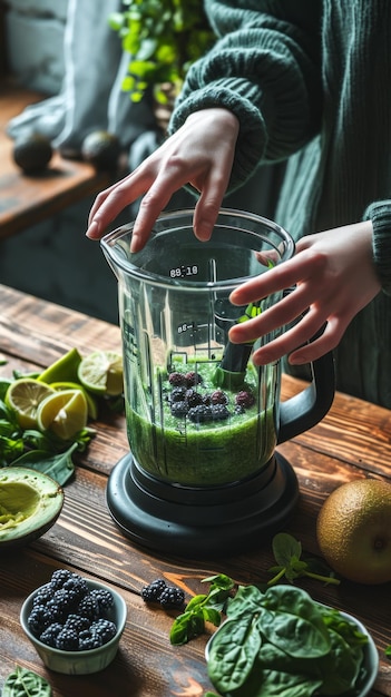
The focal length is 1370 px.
<question>The sliced lemon at x=64, y=413 — how wide is it in reality in inches? Roughly is fine. Say it as you would aloud.</question>
<answer>Two inches</answer>
<question>How about the blue ceramic bowl at x=85, y=656, does it exceed 1 inch across? Write 1 for yes and 0 for no.</question>
<answer>1</answer>
<question>real length of the glass blender pitcher in inches? Roughly is fine. Say it as you would aloud.</question>
<answer>Eleven inches</answer>
<question>the bowl of blackberry at x=74, y=622, width
Answer in inches. Roughly is fine. Say it as you would aloud.</question>
<answer>Three inches</answer>
<question>Nearer to camera: the sliced lemon at x=64, y=413, or the bowl of blackberry at x=74, y=622?</question>
<answer>The bowl of blackberry</answer>
<question>How far away does the green leafy vegetable at x=294, y=562 sit from the point where this was shot in inches? Roughly is fine. Say it as you would aloud.</question>
<answer>Forty-two inches</answer>
<question>What's the glass blender pitcher's width in inches? Roughly is fine. Say it as you would aloud.</question>
<answer>Seven inches</answer>
<question>check: width of the green leafy vegetable at x=294, y=562 < 1 inch? Write 1 for yes and 0 for no.</question>
<answer>0</answer>
